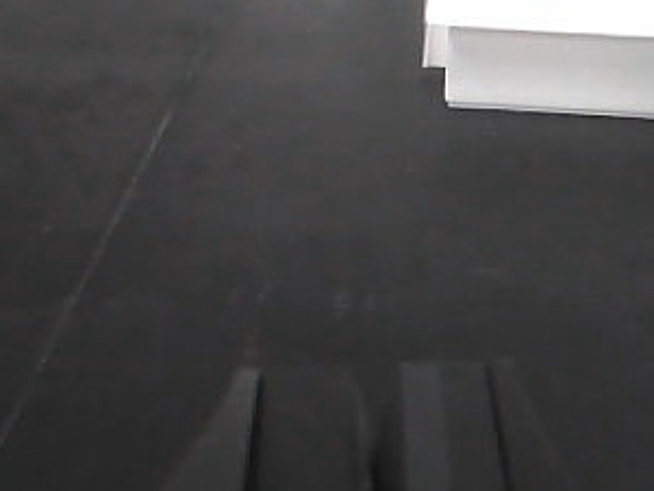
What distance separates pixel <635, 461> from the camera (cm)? Approx. 33.1 cm.
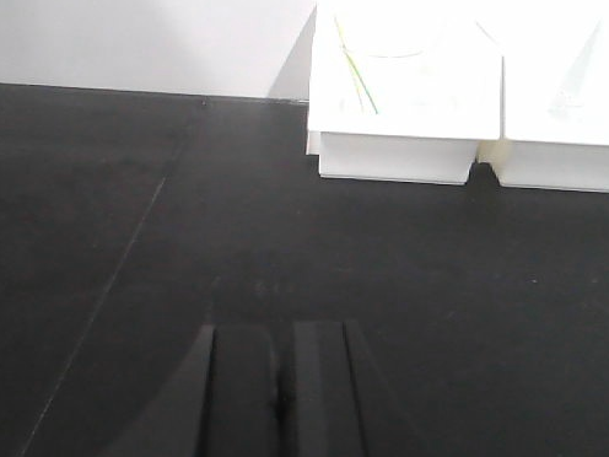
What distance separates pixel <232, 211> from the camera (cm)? Approx. 47.5 cm.
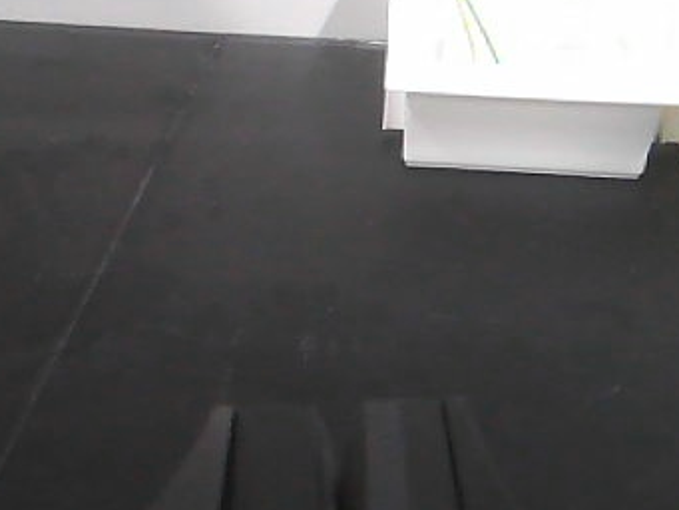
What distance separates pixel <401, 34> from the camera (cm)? Approx. 48.4 cm.
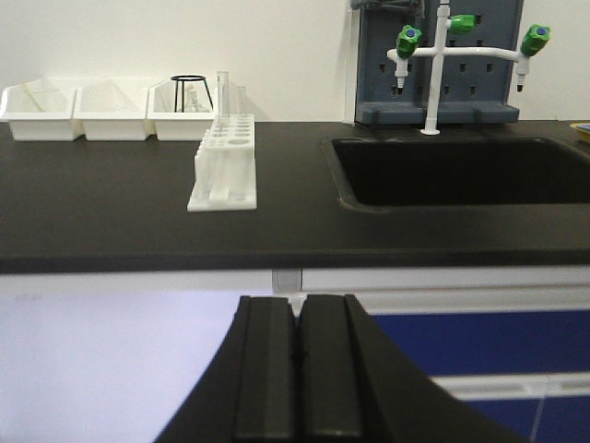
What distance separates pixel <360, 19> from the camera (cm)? Approx. 113.2 cm.
